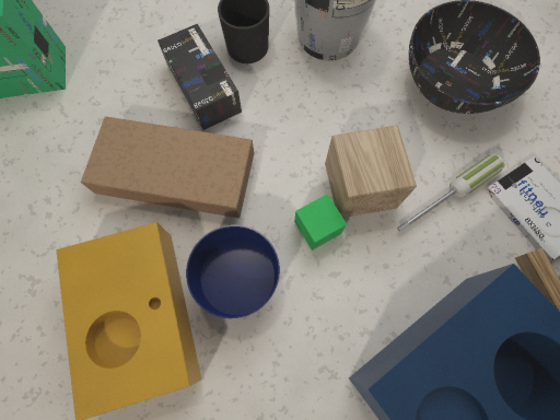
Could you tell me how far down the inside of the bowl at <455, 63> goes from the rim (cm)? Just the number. 4.1
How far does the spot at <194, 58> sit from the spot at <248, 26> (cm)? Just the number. 5.8
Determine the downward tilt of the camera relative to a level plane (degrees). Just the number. 72
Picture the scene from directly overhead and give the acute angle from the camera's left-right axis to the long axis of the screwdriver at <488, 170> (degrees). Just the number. 34
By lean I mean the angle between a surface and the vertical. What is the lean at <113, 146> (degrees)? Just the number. 90
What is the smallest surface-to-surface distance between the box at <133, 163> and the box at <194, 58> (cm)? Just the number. 1.6
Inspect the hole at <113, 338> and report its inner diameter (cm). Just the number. 3.9
